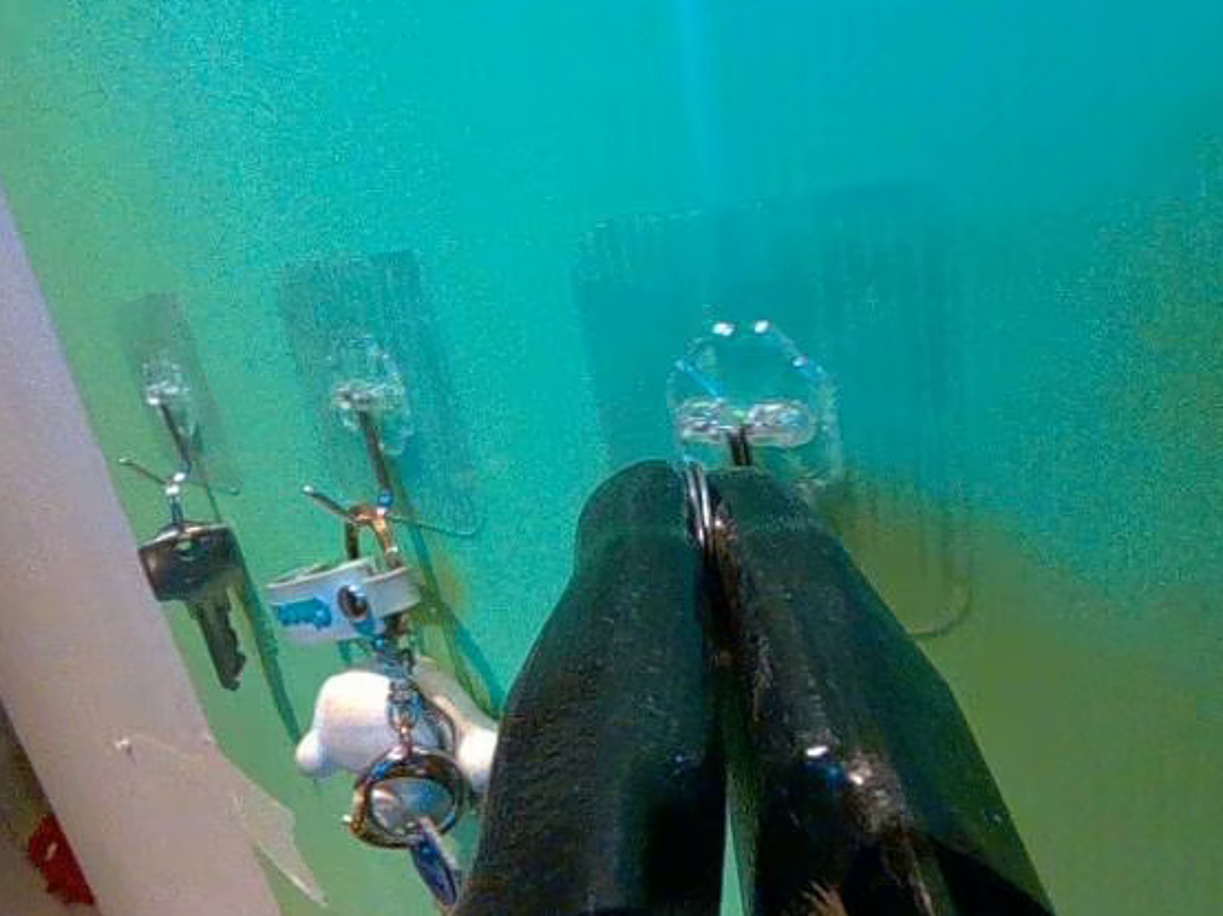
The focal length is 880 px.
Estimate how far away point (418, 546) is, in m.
0.188
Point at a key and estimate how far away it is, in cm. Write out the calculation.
Location: (193, 563)
Endpoints: (177, 524), (237, 674)
Size in pixels = √((237 - 177)² + (674 - 524)²) = 162 px
Physical size ≈ 5.0 cm
Distance from the camera = focal length × physical size / size in pixels = 880 × 5.0 / 162 = 27.2 cm
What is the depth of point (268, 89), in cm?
16.6
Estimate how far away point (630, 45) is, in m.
0.110
